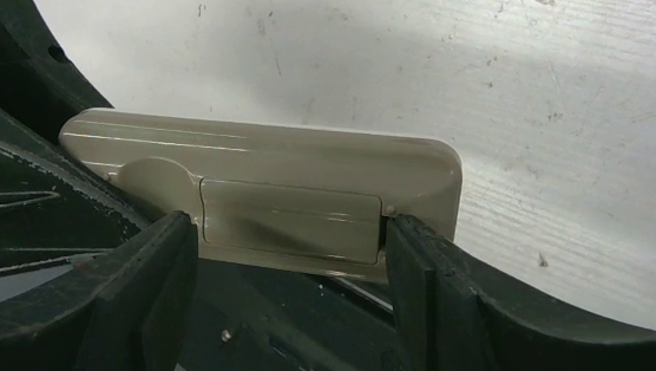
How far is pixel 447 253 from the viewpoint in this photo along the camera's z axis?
0.366 ft

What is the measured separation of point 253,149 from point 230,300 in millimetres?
254

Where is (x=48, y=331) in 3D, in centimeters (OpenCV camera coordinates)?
(-3.5, 1.8, 6.3)

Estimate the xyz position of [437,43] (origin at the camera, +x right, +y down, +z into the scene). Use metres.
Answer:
(0.057, -0.075, 0.270)

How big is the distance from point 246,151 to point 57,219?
6.9 centimetres

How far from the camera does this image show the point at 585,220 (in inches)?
9.56

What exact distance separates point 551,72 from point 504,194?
6.3 centimetres

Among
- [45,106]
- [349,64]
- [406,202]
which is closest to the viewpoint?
[406,202]

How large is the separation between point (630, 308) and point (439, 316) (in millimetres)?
183

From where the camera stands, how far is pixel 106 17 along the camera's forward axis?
0.431m

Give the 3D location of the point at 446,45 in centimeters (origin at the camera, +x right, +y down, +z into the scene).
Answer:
(6.2, -7.3, 26.8)

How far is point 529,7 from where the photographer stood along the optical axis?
243 millimetres

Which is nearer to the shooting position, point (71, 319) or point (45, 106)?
point (71, 319)

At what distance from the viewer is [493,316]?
77mm

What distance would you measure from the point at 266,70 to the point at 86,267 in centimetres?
25.7

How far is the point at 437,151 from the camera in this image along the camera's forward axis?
0.147 m

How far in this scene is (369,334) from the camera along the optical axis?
1.045 ft

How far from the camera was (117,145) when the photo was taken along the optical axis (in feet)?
0.515

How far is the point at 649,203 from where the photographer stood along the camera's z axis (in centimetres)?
22.8

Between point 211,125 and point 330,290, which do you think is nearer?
point 211,125

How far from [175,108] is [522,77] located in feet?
0.846

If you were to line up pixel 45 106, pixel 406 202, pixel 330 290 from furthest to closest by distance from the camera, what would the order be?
pixel 330 290
pixel 45 106
pixel 406 202
